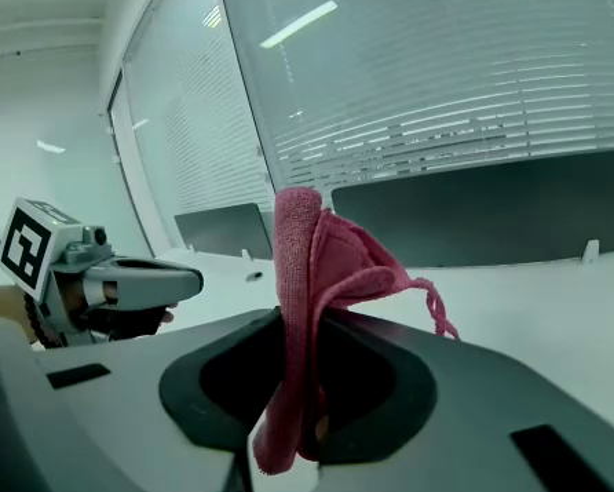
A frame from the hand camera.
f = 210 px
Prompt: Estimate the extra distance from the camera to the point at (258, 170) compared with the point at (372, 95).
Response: 28.9 centimeters

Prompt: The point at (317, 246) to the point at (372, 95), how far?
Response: 48.9 centimeters

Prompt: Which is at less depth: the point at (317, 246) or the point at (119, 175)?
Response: The point at (317, 246)

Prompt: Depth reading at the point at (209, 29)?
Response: 48.9 centimeters

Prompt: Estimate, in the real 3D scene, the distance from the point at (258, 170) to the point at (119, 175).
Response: 222.9 centimeters

